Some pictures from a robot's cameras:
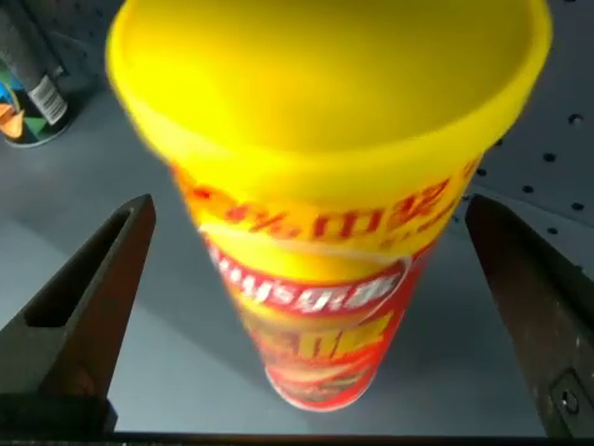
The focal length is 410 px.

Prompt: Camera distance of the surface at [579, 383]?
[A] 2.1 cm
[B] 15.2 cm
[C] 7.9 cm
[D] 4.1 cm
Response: [C]

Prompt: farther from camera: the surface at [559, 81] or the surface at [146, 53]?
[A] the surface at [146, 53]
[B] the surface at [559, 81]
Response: [B]

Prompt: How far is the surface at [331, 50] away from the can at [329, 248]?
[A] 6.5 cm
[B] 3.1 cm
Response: [B]

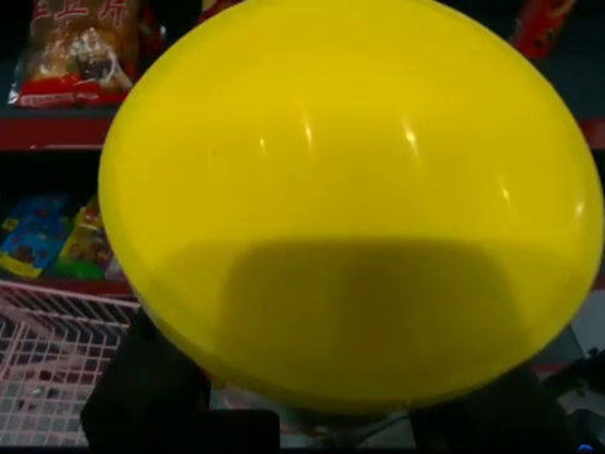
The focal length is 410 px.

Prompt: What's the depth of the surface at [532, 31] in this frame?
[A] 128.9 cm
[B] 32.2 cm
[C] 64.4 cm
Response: [C]

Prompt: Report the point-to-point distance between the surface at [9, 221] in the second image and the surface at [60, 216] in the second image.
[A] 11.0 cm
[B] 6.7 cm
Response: [A]

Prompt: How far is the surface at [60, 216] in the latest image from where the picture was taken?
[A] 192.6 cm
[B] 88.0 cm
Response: [B]

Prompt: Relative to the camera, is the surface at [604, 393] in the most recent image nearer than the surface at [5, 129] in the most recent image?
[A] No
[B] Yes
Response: [B]

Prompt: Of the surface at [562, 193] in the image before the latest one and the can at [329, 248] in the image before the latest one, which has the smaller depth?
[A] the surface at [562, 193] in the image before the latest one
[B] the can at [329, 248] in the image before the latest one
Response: [B]

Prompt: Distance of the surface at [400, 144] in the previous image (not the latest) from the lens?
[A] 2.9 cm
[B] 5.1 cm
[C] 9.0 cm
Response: [B]

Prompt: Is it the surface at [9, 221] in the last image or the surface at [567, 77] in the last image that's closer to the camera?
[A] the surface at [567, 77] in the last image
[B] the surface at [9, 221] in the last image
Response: [A]

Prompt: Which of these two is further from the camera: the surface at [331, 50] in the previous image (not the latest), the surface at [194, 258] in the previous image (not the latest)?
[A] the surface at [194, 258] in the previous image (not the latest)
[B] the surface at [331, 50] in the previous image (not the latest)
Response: [A]

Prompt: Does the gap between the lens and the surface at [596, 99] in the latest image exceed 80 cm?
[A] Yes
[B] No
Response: [B]

